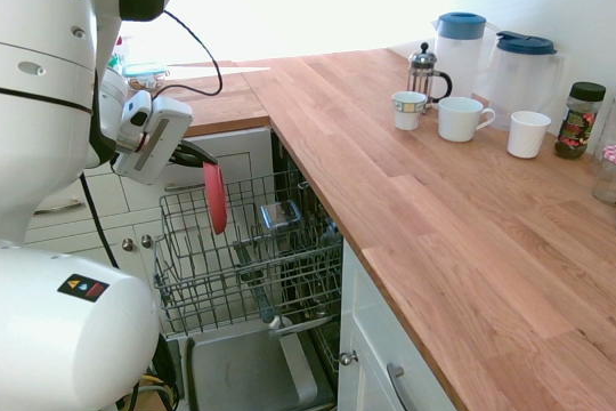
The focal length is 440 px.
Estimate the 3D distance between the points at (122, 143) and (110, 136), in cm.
13.1
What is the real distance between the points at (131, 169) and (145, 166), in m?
0.028
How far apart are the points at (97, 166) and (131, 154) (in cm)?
16.8
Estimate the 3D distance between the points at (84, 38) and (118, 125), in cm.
20.8
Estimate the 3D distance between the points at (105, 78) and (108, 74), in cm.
1.0
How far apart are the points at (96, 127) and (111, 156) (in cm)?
8.0
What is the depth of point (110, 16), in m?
0.550
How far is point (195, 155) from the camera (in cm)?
94.9
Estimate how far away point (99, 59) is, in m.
0.578
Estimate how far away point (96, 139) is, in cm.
67.5
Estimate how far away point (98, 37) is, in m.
0.555
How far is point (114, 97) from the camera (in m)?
0.730
